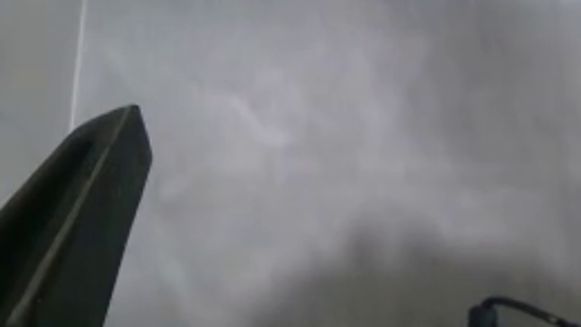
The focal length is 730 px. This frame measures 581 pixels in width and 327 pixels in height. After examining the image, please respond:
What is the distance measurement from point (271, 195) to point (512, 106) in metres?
0.291

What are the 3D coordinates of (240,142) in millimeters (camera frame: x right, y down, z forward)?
(-52, -23, 787)

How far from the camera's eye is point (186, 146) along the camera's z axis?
784mm

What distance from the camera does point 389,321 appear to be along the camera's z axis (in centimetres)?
75.9

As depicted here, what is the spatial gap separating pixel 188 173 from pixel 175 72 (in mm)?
110

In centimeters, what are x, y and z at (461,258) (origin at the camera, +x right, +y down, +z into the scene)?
(18.5, 10.3, 77.3)

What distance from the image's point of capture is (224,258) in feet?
2.515

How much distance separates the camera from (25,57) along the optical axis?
67.1cm

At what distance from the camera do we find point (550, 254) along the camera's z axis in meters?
0.776

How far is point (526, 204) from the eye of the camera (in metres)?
0.785

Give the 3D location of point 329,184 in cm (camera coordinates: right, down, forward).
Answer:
(4.3, 2.3, 78.2)

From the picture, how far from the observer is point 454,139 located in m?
0.796

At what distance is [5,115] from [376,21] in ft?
1.304

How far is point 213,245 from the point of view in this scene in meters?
0.769

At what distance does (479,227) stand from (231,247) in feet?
0.877

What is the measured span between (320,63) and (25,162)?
316 millimetres

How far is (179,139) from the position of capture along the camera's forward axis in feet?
2.577

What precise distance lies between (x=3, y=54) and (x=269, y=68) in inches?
10.88
